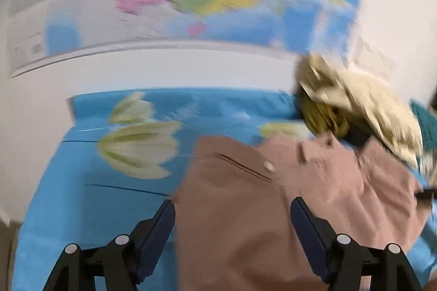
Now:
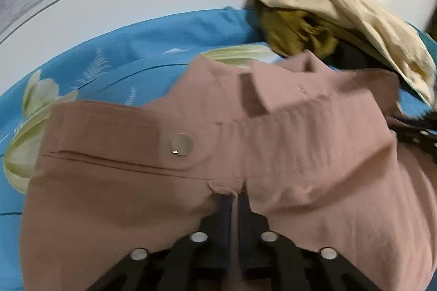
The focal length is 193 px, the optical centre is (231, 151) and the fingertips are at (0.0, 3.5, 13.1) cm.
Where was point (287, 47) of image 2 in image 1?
[318, 127]
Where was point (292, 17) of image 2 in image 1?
[324, 108]
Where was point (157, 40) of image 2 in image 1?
[237, 104]
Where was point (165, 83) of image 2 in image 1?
[248, 137]
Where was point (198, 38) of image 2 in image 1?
[261, 110]
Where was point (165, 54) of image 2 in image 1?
[242, 117]
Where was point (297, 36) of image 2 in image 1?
[325, 122]
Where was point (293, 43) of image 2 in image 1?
[322, 126]
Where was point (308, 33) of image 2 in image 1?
[332, 121]
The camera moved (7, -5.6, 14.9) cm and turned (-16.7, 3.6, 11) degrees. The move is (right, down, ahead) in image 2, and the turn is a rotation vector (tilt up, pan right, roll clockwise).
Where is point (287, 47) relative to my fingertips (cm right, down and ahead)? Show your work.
Same point in image 1: (318, 127)
Lens distortion: too large to triangulate
Estimated depth ≈ 24.9 cm
Right of the camera ≈ 8.4 cm
Down from the camera ≈ -15.5 cm
Offset = (right, down, depth) − fingertips = (8.4, -15.5, 24.9) − (0.0, 3.5, 13.1) = (8.4, -19.0, 11.8) cm
Is that point where the fingertips would close? no
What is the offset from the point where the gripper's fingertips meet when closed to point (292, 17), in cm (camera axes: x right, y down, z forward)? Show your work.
Same point in image 1: (324, 108)
Lens distortion: too large to triangulate
Estimated depth ≈ 22.0 cm
Right of the camera ≈ 8.8 cm
Down from the camera ≈ -19.5 cm
Offset = (right, down, depth) − fingertips = (8.8, -19.5, 22.0) − (0.0, 3.5, 13.1) = (8.8, -23.0, 8.9) cm
Is that point where the fingertips would close? no
